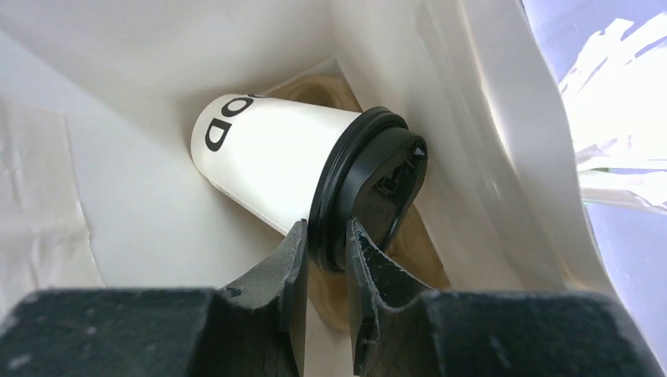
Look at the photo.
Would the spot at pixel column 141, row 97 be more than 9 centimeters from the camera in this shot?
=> Yes
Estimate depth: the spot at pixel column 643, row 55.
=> Depth: 25 centimeters.
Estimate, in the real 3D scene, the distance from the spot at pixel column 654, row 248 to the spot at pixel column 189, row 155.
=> About 66 centimeters apart.
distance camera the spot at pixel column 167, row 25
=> Depth: 18 centimeters.
